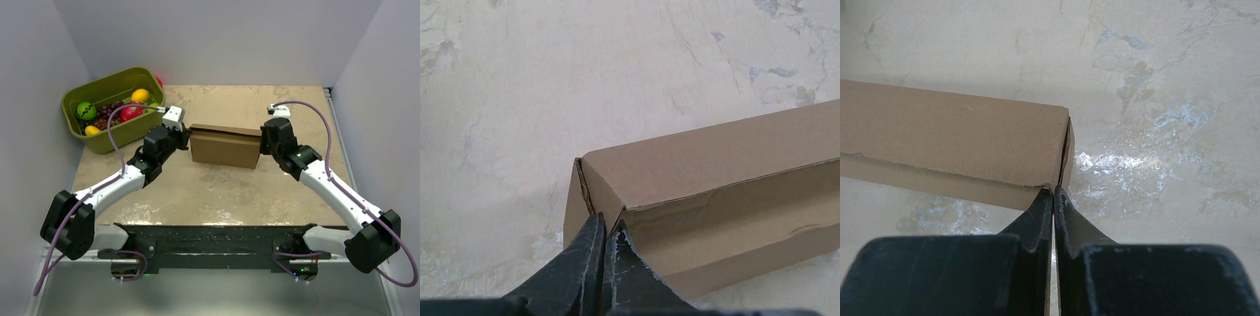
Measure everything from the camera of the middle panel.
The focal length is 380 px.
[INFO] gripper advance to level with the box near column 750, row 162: 25 mm
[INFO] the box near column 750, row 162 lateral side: Right
